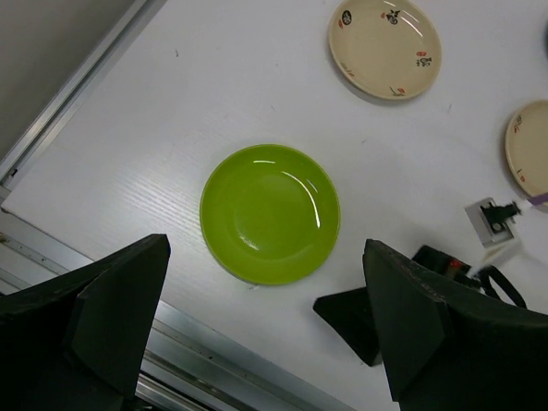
Is the point at <370, 247> or the point at <487, 401> the nearer one?
point at <487, 401>

Is the point at <79, 292> or the point at <175, 131> the nearer one?
point at <79, 292>

If I'm looking through this camera, how far away is the point at <190, 133>? Measure in centimetres. Round it. Number only.
40

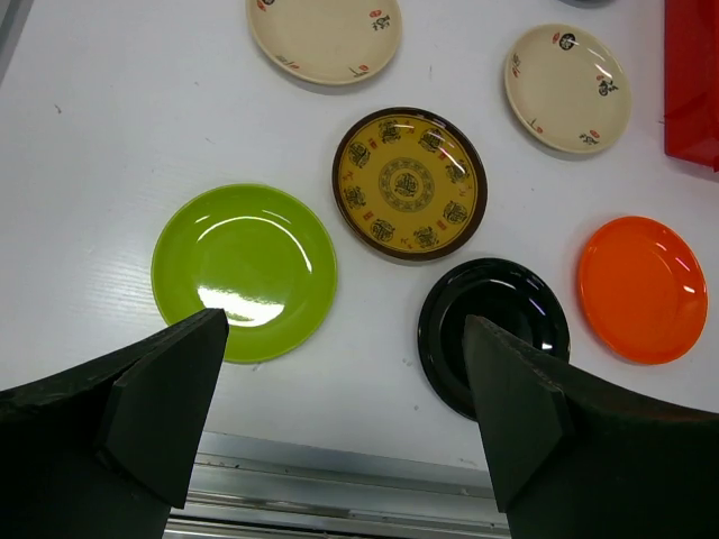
Is the point at <216, 340> or the point at <179, 165> the nearer one?
point at <216, 340>

Is the point at <447, 101> or the point at <576, 458> the nearer one?
point at <576, 458>

If I'm looking through this camera, how far away is the point at <284, 120>? Measure in centimetres. Round it. Number only.
41

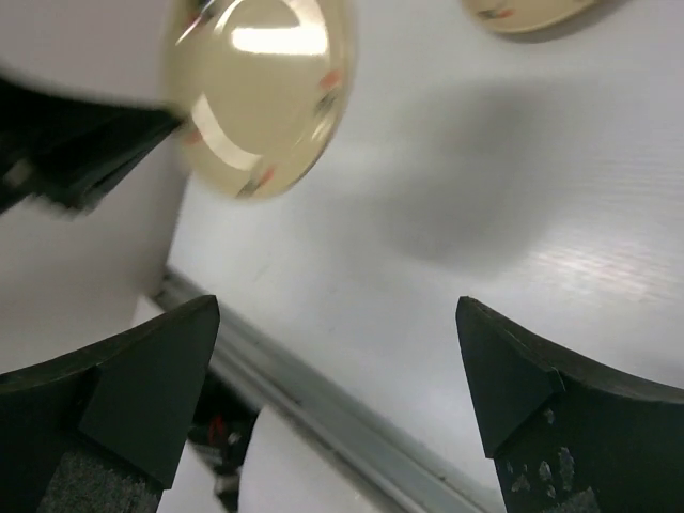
Is the point at <360, 173> or the point at <641, 371> the nearer one?
point at <641, 371>

Is the point at <89, 104> or the point at <280, 298> the nearer one?
point at <89, 104>

If I'm looking through this camera, how far away is the point at <624, 257>? Measure in centimetres. Round it. Number only.
25

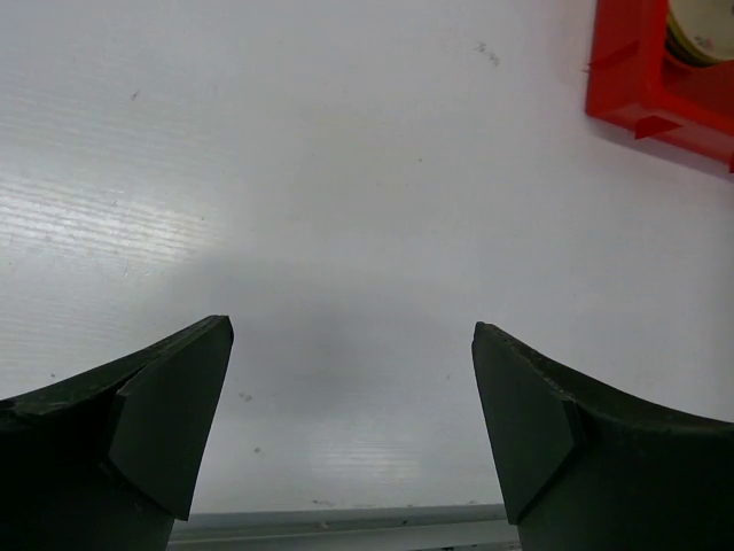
Is the point at <565, 186> or the point at <567, 513> the nearer one?
point at <567, 513>

Is the point at <117, 350> or the point at <483, 440> the nearer one?
point at <117, 350>

If I'm looking through this camera, how far away is the point at <387, 224>? Measure in centimetres. Round it. Number only.
35

